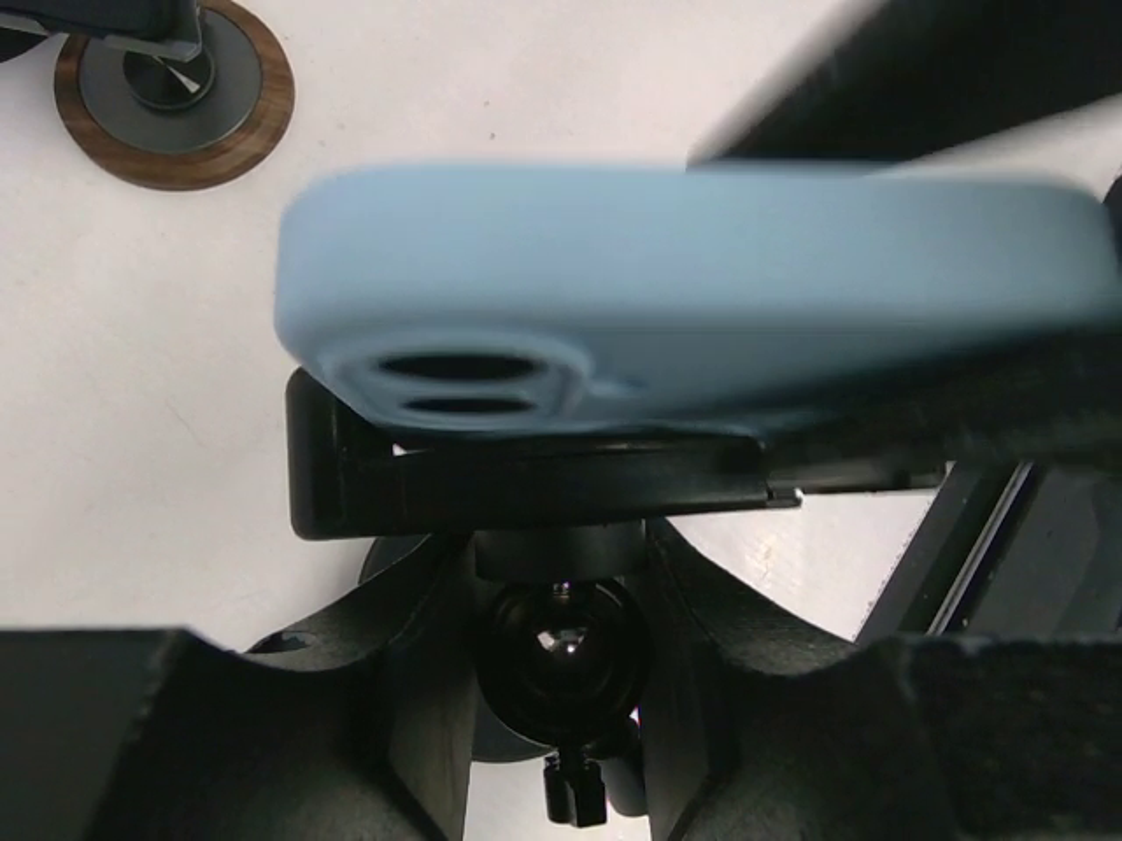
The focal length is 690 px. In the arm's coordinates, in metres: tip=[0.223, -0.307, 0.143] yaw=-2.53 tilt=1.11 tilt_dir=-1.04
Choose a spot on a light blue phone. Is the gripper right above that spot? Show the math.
Light blue phone: at (488, 298)
Spot straight below the gripper: (557, 510)
Error right in the image ≈ -0.019 m
Error up in the image ≈ 0.004 m
Image right, in the arm's axes = (cos(yaw), sin(yaw)) = (cos(-2.53), sin(-2.53)) = (-0.819, -0.574)
Image up, in the arm's axes = (-sin(yaw), cos(yaw)) = (0.574, -0.819)
Move = error right * image right + error up * image up = -0.019 * (-0.819, -0.574) + 0.004 * (0.574, -0.819) = (0.018, 0.008) m
Target = tip + move = (0.223, -0.307) + (0.018, 0.008) = (0.241, -0.299) m
Length of the move = sqrt(0.018^2 + 0.008^2) = 0.01970 m
Lined up (within 0.02 m)? 0.01970 < 0.02, so yes
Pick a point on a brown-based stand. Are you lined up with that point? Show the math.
Brown-based stand: at (228, 156)
Spot straight below the gripper: (557, 510)
Error right in the image ≈ -0.121 m
Error up in the image ≈ 0.157 m
Image right, in the arm's axes = (cos(yaw), sin(yaw)) = (cos(-2.53), sin(-2.53)) = (-0.819, -0.574)
Image up, in the arm's axes = (-sin(yaw), cos(yaw)) = (0.574, -0.819)
Move = error right * image right + error up * image up = -0.121 * (-0.819, -0.574) + 0.157 * (0.574, -0.819) = (0.189, -0.059) m
Target = tip + move = (0.223, -0.307) + (0.189, -0.059) = (0.412, -0.366) m
Length of the move = sqrt(0.189^2 + (-0.059)^2) = 0.198 m
Lined up (within 0.02 m)? 0.198 >= 0.02, so no
